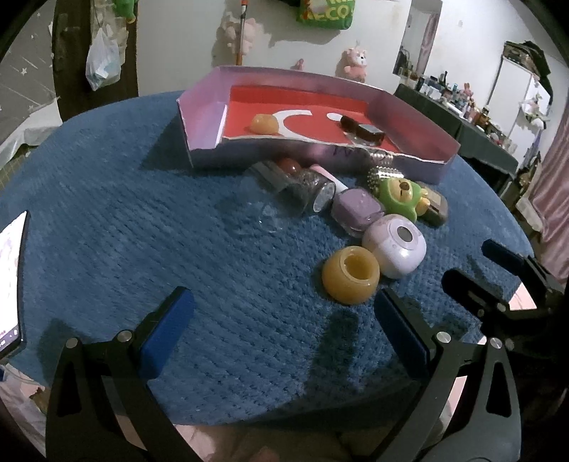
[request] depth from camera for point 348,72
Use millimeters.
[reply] 1089 mm.
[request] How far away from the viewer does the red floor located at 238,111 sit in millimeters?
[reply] 298 mm.
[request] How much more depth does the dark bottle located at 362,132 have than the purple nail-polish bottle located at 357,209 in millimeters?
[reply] 115 mm.
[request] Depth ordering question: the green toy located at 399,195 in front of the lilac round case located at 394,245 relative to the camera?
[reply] No.
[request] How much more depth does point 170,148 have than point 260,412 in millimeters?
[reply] 132 mm.
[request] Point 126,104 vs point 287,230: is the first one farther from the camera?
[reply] Yes.
